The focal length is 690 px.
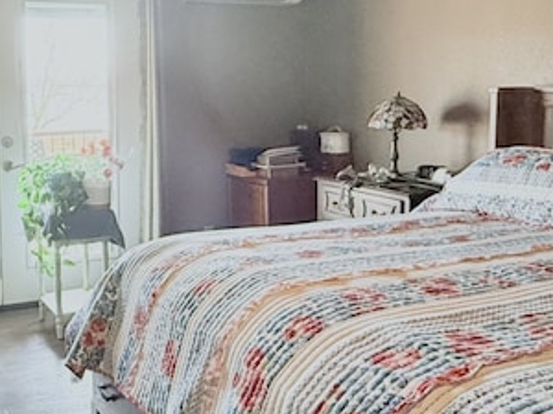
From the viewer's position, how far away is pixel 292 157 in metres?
4.16

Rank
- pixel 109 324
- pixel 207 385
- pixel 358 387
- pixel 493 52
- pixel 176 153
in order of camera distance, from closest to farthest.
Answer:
pixel 358 387 < pixel 207 385 < pixel 109 324 < pixel 493 52 < pixel 176 153

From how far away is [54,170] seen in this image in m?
3.36

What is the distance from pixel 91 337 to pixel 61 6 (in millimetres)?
2274

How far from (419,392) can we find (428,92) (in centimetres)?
291

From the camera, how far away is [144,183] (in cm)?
410

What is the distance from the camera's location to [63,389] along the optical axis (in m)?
2.96

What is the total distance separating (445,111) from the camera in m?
3.84

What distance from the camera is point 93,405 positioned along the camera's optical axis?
2479 mm

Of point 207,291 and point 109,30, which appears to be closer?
point 207,291

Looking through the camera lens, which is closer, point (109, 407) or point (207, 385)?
point (207, 385)

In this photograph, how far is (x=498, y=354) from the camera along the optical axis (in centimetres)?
136

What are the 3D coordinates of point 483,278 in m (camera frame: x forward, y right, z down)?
(1.88, 0.51, 0.17)

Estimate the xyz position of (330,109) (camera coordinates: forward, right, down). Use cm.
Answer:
(463, 34, -65)

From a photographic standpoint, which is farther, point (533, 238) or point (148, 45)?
point (148, 45)

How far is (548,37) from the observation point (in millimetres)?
3310

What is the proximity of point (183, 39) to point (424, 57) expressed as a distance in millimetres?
1409

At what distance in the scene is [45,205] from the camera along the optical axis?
3.34 metres

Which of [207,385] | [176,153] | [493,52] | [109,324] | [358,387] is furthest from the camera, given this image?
[176,153]

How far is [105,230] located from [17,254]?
2.57ft

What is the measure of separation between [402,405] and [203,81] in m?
3.33

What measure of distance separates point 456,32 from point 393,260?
6.91 feet

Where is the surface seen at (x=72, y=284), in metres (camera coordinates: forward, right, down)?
(4.13, -1.24, 0.47)
